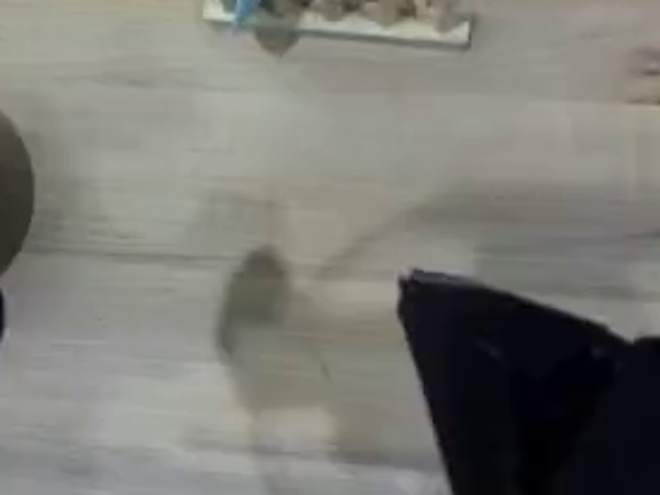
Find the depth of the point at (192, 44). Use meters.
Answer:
0.437 m
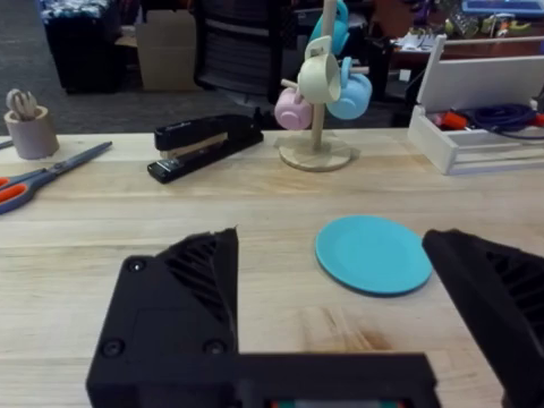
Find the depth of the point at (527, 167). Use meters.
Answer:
0.585 m
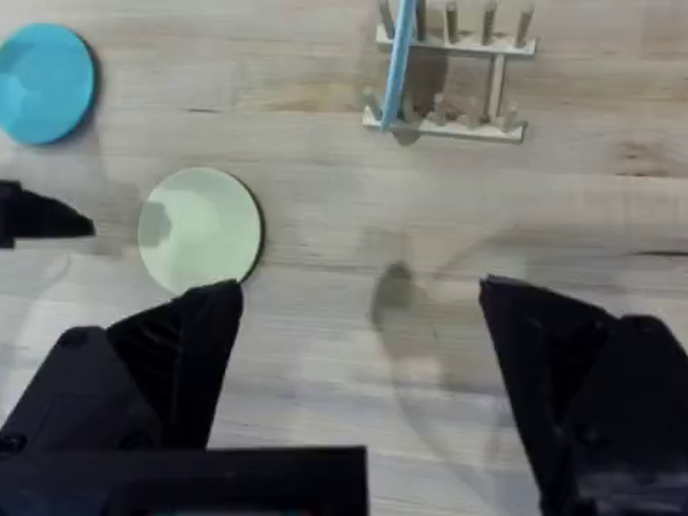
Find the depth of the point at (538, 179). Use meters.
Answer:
0.412 m
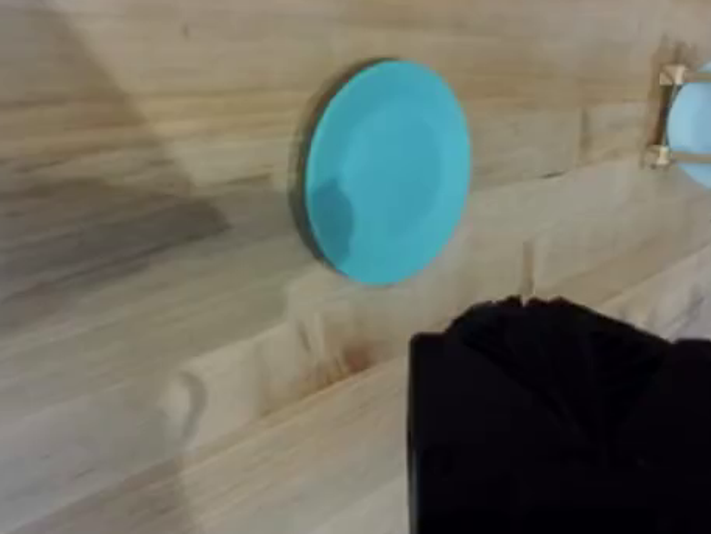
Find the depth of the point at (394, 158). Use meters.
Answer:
0.292 m
